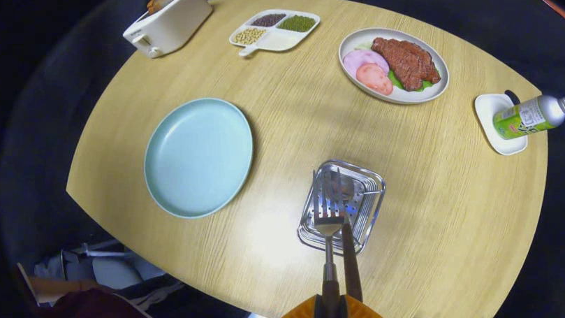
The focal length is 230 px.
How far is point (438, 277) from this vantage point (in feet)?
0.842

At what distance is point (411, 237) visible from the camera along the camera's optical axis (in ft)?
0.930

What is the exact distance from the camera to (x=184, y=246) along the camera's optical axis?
34.4 cm

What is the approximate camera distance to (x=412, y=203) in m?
0.296

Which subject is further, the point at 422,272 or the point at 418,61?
the point at 418,61

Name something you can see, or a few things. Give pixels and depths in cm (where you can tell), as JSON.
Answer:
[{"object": "spoon", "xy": [341, 188]}, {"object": "fork", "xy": [327, 217]}, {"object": "light blue plate", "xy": [198, 156], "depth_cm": 36.5}, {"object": "wooden table", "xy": [451, 222], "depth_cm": 27.5}, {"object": "green bottle", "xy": [531, 116]}, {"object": "white toaster", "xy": [168, 22]}]

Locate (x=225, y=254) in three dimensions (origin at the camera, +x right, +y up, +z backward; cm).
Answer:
(-9.8, -16.6, -32.9)

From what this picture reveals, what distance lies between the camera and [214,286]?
0.321 meters

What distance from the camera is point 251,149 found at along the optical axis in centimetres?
32.5

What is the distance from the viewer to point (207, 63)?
0.423 metres

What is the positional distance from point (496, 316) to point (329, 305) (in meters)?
0.502

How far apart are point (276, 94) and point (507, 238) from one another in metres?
0.517

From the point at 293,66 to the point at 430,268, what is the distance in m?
0.460

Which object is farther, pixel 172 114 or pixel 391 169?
pixel 172 114

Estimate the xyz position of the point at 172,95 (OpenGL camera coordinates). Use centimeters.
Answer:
(-23.1, 15.9, -41.8)

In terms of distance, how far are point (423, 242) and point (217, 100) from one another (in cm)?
41.6

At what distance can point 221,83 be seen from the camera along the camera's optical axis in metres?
0.400
